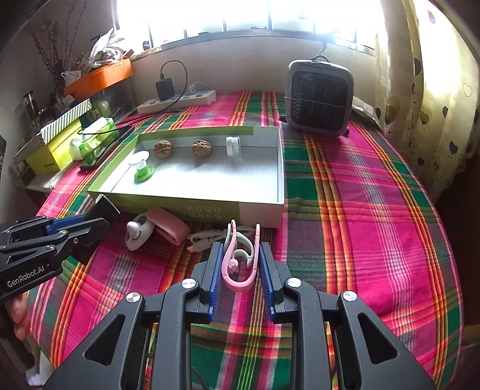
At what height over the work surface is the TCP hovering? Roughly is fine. The drop is 3 centimetres.
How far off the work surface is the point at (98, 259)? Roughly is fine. Its height is 0 centimetres.
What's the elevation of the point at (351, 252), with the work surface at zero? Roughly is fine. Its height is 0 centimetres.
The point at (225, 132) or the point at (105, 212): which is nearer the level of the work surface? It's the point at (225, 132).
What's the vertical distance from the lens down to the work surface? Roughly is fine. The camera is at 15 centimetres.
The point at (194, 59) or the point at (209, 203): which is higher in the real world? It's the point at (194, 59).
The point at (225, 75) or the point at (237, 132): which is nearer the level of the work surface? It's the point at (237, 132).
